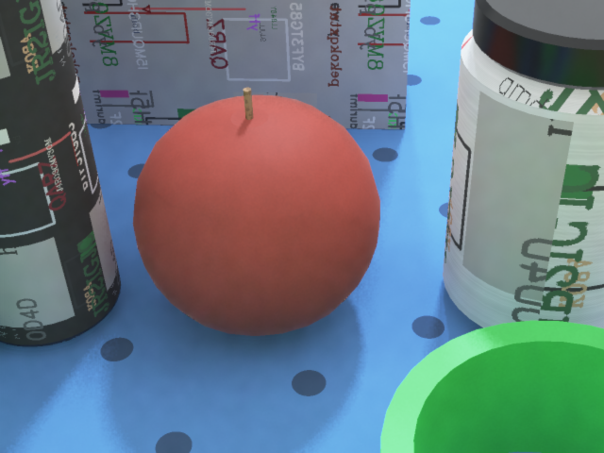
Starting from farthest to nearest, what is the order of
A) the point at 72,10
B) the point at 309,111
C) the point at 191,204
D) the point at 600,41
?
the point at 72,10 > the point at 309,111 > the point at 191,204 > the point at 600,41

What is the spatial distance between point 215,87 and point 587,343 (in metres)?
0.227

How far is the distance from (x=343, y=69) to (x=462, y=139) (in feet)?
0.433

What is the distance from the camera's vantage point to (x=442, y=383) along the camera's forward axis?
23.5 centimetres

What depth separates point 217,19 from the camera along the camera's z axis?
0.390m

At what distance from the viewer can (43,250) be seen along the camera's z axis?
0.286m

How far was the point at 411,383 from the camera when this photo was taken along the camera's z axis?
9.16 inches

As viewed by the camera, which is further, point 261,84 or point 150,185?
point 261,84

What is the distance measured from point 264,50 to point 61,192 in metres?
0.148

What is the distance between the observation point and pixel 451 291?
12.44 inches

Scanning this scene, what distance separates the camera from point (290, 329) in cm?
29.4

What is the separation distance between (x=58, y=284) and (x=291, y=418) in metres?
0.089

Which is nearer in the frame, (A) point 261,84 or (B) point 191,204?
(B) point 191,204

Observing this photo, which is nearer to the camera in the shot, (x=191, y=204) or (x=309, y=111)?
(x=191, y=204)

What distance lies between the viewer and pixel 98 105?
1.389 ft

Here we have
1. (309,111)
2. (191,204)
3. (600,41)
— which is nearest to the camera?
(600,41)

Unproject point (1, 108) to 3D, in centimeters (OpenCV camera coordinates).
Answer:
(-8.5, -3.4, 25.3)

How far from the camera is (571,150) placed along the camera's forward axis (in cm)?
25.1

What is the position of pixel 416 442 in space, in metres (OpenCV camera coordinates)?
(0.030, 0.056, 0.231)

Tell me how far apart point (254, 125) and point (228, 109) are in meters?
0.015

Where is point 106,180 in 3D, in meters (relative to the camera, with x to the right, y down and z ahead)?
(-0.086, -0.020, 0.394)

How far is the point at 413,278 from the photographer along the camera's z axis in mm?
336

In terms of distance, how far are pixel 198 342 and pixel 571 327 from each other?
130 mm
